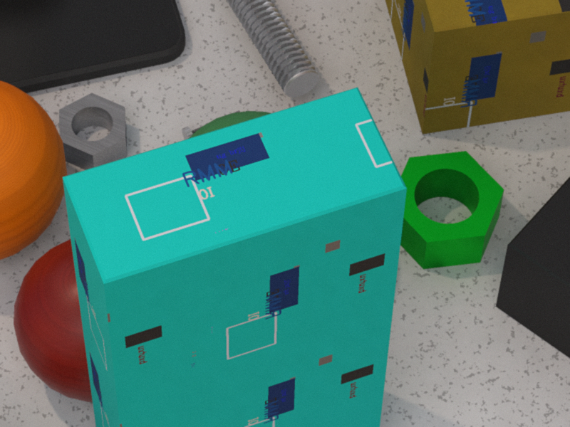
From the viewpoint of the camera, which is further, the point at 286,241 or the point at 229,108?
the point at 229,108

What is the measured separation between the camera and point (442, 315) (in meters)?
0.83

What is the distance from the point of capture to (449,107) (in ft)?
2.82

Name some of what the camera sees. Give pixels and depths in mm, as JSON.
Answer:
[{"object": "nut", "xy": [457, 186], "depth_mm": 850}]

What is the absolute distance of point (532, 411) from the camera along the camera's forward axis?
2.657ft

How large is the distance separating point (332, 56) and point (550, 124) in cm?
9.3

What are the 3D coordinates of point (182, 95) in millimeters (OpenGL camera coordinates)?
(-41, 48, -883)

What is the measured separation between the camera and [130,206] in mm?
638

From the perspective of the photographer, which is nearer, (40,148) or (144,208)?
(144,208)

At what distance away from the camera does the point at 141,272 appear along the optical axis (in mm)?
628

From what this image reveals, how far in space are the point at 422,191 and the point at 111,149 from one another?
4.80 inches

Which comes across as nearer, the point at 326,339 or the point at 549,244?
the point at 326,339

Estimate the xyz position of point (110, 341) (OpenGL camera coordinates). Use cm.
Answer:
(-5.2, -3.8, -65.5)

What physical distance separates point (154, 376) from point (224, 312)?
35 millimetres

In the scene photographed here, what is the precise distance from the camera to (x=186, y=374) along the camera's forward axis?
69.0cm

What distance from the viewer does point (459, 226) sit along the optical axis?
0.83m

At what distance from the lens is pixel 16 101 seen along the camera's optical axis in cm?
80.8

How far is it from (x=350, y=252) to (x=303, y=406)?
0.310 feet
